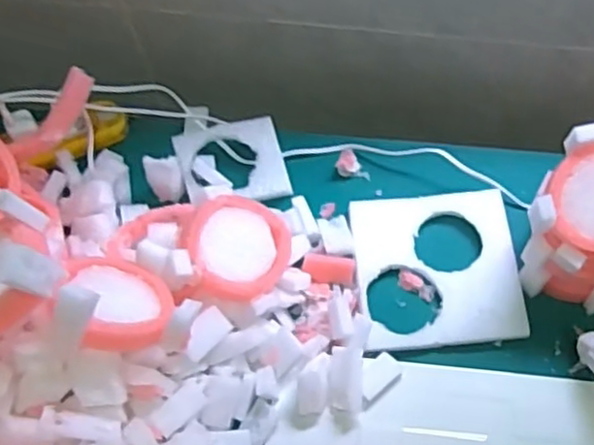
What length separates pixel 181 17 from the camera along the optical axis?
2.969 feet

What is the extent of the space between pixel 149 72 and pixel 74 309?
0.543m

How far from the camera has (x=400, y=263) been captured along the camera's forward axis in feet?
2.413

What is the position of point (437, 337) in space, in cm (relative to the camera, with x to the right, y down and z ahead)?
(14.8, 12.2, 68.7)

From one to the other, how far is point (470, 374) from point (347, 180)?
27.4 centimetres

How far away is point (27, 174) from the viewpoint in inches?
31.67

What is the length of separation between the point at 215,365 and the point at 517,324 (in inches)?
12.38

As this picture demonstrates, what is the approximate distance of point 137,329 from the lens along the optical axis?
1.935 feet

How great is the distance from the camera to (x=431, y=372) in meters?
0.671

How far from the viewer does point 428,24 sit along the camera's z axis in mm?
848

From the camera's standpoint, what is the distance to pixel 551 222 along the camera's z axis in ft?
1.945

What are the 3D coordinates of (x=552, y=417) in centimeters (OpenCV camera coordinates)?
(25.8, 19.6, 63.4)

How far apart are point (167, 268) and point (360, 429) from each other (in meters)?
0.242

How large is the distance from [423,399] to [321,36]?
1.579 ft

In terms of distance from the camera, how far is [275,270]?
677 mm

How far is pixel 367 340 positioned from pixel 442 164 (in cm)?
24.5

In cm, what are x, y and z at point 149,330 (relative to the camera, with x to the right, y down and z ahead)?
(-12.6, 9.6, 59.8)

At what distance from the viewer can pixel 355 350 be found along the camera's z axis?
65.2 cm
